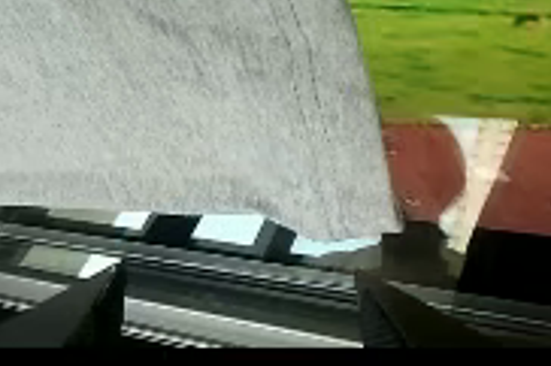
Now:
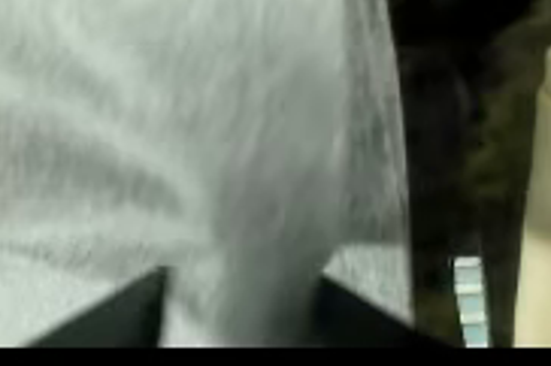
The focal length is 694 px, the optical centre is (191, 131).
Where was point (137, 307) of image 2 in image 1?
on the gripper
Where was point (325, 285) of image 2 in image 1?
on the gripper
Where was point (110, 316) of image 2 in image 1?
on the gripper
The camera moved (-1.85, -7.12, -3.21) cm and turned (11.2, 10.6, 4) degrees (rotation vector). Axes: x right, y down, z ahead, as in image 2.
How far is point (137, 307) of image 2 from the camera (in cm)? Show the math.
Same point in image 1: it moves with the camera, so can't triangulate
Depth: about 15.9 cm
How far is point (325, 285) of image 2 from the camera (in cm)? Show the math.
Same point in image 1: it moves with the camera, so can't triangulate
Depth: about 17.7 cm
